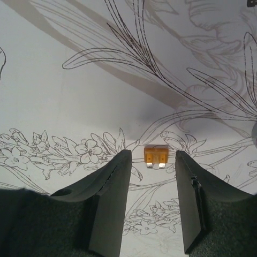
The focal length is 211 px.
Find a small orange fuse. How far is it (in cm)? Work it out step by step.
Pixel: (155, 155)
Edge pixels: (143, 155), (167, 156)
Size in the image = sqrt((167 - 143)^2 + (156 - 155)^2) = 24 px
Real size: about 1.9 cm
Distance from the camera = focal length * real size / size in the image = 211 * 1.9 / 24 = 16.7 cm
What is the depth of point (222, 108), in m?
0.151
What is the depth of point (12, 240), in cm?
3.2
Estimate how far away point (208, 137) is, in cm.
16.1
